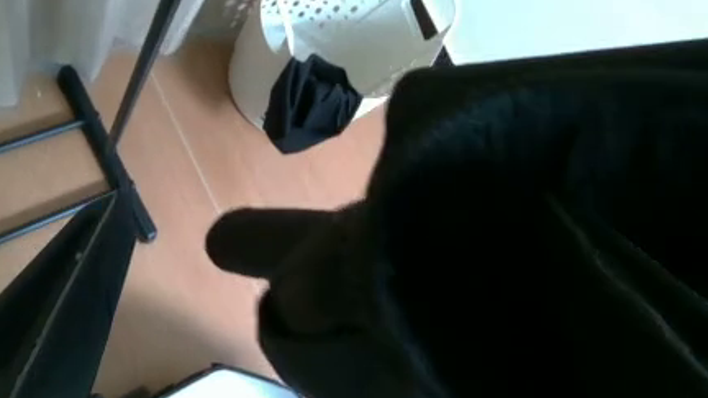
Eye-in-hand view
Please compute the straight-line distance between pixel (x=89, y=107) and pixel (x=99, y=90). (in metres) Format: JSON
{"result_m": 0.066}
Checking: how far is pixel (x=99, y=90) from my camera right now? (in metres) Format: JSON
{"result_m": 1.160}
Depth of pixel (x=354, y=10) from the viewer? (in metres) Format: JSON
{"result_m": 1.385}
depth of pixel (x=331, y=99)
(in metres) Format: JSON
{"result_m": 1.064}
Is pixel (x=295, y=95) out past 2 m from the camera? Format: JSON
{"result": false}
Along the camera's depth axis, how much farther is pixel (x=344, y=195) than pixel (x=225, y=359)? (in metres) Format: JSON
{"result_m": 0.307}
